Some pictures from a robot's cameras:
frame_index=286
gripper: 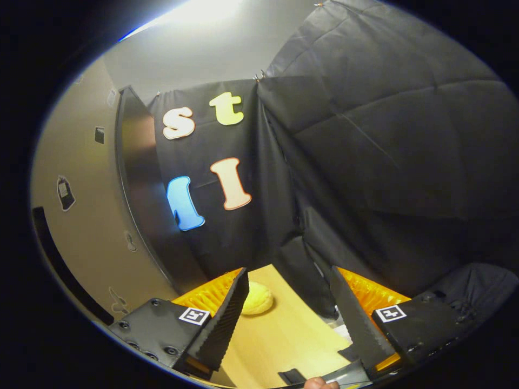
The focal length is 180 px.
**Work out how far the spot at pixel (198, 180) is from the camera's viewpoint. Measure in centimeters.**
91.2 cm

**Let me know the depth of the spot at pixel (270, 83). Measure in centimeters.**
89.2 cm

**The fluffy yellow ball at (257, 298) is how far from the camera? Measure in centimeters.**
50.8 cm

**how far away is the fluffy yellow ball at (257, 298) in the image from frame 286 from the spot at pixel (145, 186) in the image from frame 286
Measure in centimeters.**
54.1 cm

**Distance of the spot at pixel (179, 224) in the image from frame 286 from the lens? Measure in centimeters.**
81.0 cm

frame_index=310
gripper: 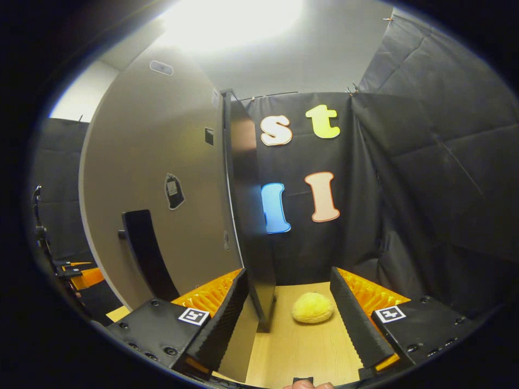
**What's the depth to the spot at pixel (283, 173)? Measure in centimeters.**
97.1 cm

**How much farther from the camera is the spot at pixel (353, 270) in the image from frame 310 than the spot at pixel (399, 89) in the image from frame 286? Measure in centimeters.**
60.9 cm

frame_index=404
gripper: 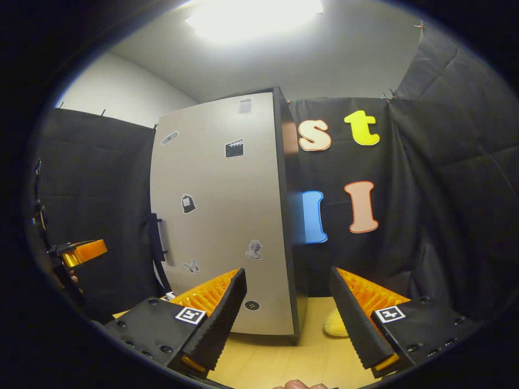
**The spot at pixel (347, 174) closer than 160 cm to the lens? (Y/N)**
Y

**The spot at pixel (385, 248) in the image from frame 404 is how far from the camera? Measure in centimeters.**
75.3 cm

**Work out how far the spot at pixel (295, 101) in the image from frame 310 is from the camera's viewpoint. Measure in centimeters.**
102.4 cm

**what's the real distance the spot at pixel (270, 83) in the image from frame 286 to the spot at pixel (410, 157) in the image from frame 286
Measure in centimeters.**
97.3 cm

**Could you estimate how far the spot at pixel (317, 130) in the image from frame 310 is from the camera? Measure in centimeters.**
99.6 cm

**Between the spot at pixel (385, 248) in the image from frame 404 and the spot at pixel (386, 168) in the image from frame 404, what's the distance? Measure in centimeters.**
55.1 cm

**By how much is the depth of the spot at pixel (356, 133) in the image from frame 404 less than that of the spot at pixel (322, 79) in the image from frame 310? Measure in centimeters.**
17.8 cm

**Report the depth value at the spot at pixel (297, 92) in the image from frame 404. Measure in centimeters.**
105.2 cm

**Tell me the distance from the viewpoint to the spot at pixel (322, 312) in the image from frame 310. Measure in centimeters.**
44.8 cm

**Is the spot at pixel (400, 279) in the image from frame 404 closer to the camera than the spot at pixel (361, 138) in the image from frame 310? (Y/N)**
Y

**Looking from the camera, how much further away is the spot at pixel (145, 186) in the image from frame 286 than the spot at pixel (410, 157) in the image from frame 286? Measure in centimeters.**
11.7 cm

